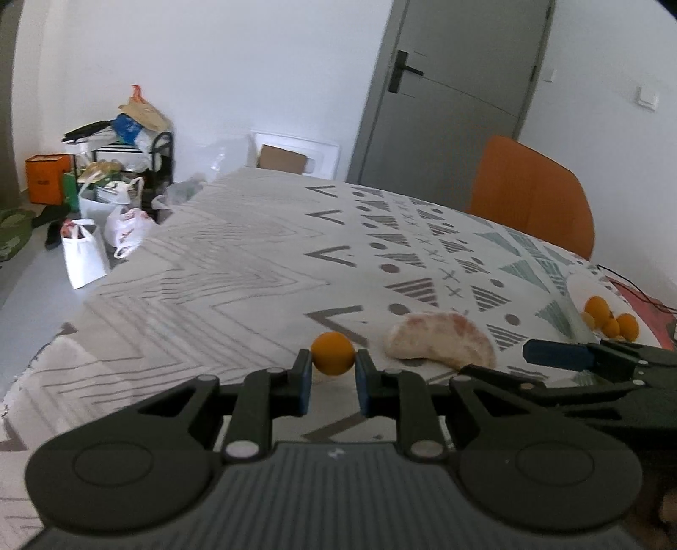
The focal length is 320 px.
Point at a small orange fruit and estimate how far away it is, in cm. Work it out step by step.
Position in the image: (332, 350)
Endpoints: (325, 332), (340, 375)
Span in the image = sqrt((340 - 325)^2 + (375 - 332)^2) = 46 px
Physical span: about 2.2 cm
Depth = focal length * physical span / span in the image = 320 * 2.2 / 46 = 15.3 cm
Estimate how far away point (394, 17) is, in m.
1.113
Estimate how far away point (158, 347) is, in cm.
16.4
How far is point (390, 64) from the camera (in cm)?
127.1
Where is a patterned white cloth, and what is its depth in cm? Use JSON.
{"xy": [271, 260], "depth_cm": 26.0}
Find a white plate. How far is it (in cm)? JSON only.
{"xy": [582, 287], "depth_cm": 30.9}
